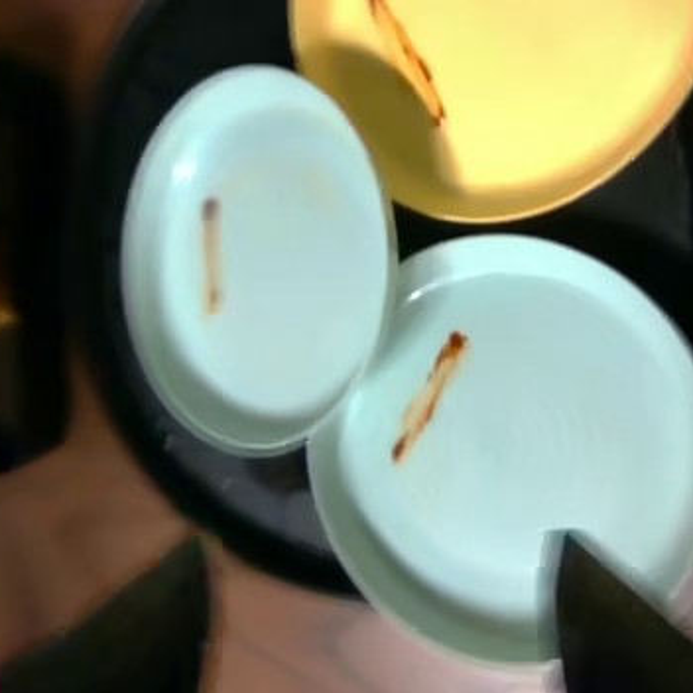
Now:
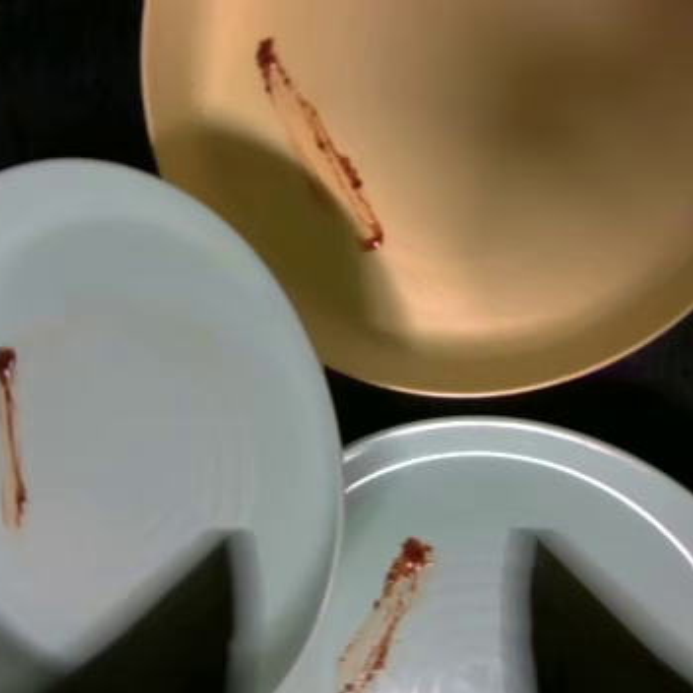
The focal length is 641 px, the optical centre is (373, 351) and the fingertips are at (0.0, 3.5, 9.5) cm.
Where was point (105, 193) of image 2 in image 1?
[269, 90]
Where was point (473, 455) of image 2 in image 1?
[499, 272]
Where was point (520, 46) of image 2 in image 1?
out of view
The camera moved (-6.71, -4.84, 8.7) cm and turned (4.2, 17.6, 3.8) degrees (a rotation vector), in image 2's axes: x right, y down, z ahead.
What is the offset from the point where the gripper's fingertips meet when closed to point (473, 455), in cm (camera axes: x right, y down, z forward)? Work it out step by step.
In image 1: (499, 272)
Lens distortion: small
With the camera's turn undone = (499, 272) rotated by (-4.2, -17.6, -3.8) degrees = (296, 319)
Disparity in x = 296 - 473 = -177 px
Pixels from centre = 296 - 373 = -77 px
Depth = (focal length × move right - pixels from centre × move ahead) / disparity = (641 × (-6.71) - (-77) × 8.7) / (-177) = (-4301.11 - (-669.9)) / (-177) = -3631.21 / (-177) = 20.5 cm
Right of the camera = (x - centre x) × depth / focal length = (473 - 373) × 20.5 / 641 = 3.2 cm
Down from the camera = (y - centre y) × depth / focal length = (455 - 351) × 20.5 / 641 = 3.3 cm
From the fingertips = (right, down, depth) - fingertips = (3.2, 3.3, 20.5) - (0.0, 3.5, 9.5) = (3.2, -0.2, 11.0) cm
Between the fingers? no
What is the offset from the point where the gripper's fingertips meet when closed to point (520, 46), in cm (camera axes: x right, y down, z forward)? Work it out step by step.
In image 1: out of view, so can't triangulate
Depth ≈ 19.0 cm
Right of the camera = (x - centre x) × depth / focal length = (520 - 373) × 19.0 / 641 = 4.4 cm
Down from the camera = (y - centre y) × depth / focal length = (46 - 351) × 19.0 / 641 = -9.0 cm
From the fingertips = (right, down, depth) - fingertips = (4.4, -9.0, 19.0) - (0.0, 3.5, 9.5) = (4.4, -12.5, 9.5) cm
Between the fingers? no
